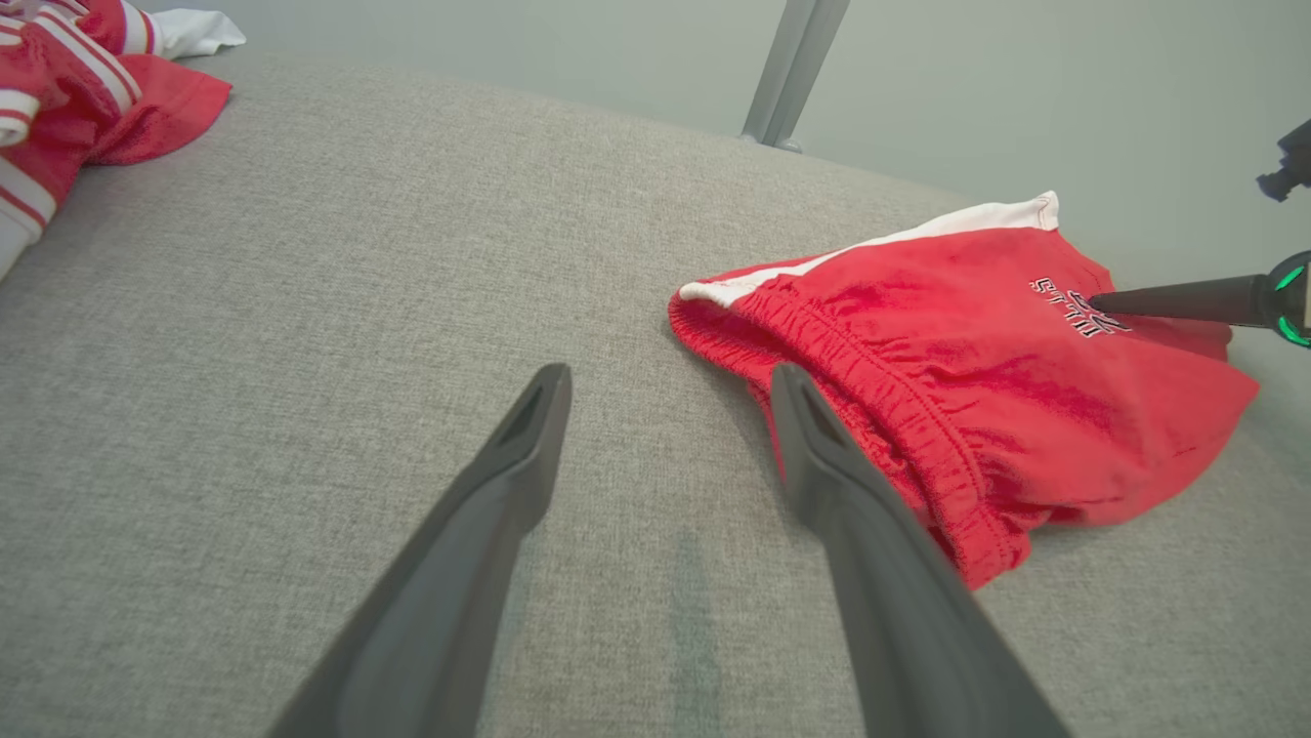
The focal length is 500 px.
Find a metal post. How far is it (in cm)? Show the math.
Position in the image: (794, 71)
Edges: (766, 59), (817, 76)
Span in the image = sqrt((817 - 766)^2 + (76 - 59)^2) = 54 px
Real span: about 6.8 cm
Depth = focal length * real span / span in the image = 500 * 6.8 / 54 = 63.0 cm
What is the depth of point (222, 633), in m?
0.11
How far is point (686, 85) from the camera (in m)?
0.61
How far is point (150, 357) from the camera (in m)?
0.15
